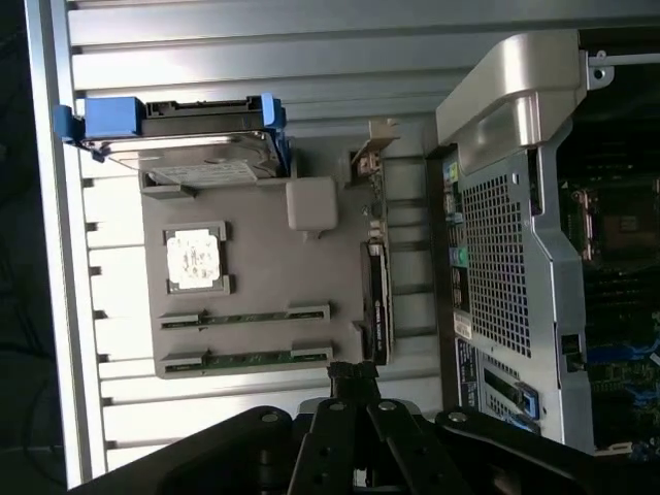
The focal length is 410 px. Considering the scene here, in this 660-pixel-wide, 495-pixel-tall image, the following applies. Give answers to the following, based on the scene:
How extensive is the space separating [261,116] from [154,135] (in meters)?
0.058

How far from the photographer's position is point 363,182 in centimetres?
35.1

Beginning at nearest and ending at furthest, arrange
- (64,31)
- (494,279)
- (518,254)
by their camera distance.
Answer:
(518,254) < (494,279) < (64,31)

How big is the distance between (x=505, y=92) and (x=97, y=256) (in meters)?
0.350

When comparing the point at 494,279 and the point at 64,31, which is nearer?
the point at 494,279

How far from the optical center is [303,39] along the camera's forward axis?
372mm

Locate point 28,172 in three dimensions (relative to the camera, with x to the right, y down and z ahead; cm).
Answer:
(-87.1, -23.1, 116.3)

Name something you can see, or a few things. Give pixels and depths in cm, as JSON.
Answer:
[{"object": "processor chip", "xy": [194, 258], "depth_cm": 34.6}, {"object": "computer case", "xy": [506, 237], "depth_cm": 25.9}, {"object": "ribbed metal table", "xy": [258, 52], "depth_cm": 37.0}, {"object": "grey holder", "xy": [258, 277], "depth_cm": 36.1}, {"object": "hard drive", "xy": [196, 161], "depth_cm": 25.3}, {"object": "inner ram stick", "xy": [248, 317], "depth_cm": 35.7}]

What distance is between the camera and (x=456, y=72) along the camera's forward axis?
38.0 centimetres

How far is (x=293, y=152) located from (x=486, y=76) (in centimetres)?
15.4

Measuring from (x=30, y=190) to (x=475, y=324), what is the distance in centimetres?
131.4

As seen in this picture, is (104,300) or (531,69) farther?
(104,300)

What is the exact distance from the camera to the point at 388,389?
37.4 cm

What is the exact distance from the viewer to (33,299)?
1.158m

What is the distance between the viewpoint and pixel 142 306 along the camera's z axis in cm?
36.6

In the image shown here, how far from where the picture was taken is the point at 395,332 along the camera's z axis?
0.376 meters

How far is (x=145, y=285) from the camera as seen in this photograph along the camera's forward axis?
1.198 feet

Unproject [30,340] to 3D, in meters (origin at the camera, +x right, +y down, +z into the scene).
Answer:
(-0.862, 0.255, 1.159)
